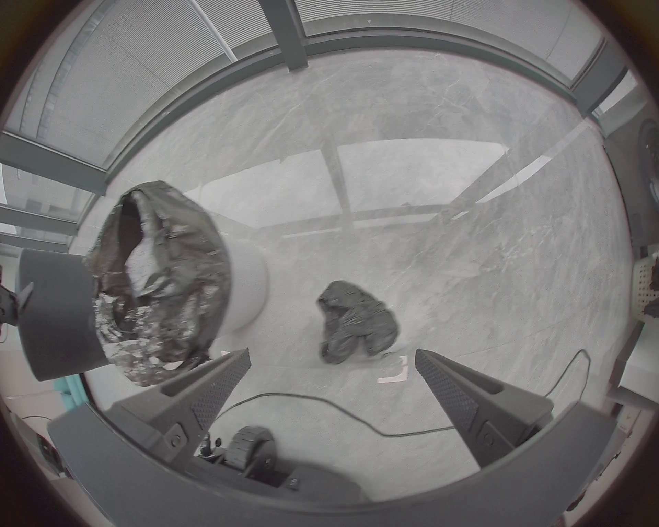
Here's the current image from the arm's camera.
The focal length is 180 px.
- Who's closer to the camera, the spot at (248, 163) or the spot at (485, 216)?
= spot at (485, 216)
- What's the distance to the spot at (356, 130) from the camera position? [centimetres]
= 33.0
- Please report the distance between the lens and the spot at (406, 286). [centimetres]
= 30.4
- Between the spot at (356, 130) and the spot at (364, 426), what's the distance? [centimetres]
= 64.2
